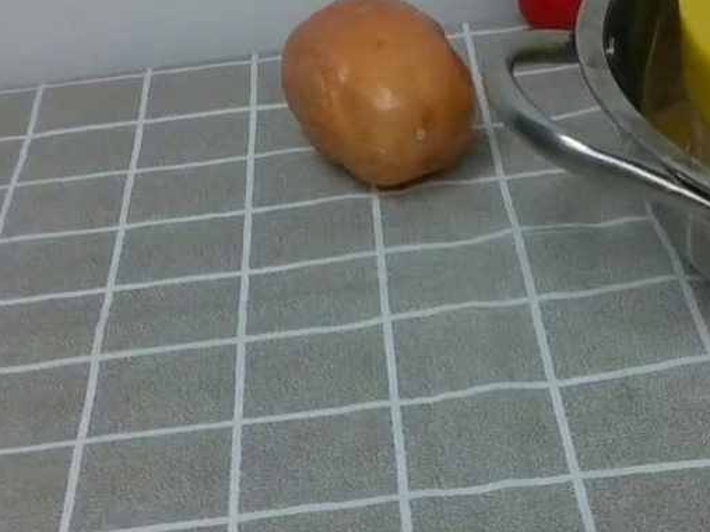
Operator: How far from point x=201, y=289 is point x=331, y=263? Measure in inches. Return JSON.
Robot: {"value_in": 1.7}
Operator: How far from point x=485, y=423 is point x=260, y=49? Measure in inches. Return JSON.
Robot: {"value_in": 11.0}
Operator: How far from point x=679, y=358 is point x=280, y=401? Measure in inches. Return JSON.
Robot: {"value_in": 4.5}
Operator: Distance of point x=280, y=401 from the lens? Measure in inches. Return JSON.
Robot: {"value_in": 14.4}
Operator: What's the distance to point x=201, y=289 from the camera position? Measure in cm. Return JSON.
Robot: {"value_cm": 42.0}
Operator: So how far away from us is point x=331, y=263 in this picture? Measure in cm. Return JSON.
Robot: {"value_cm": 42.0}
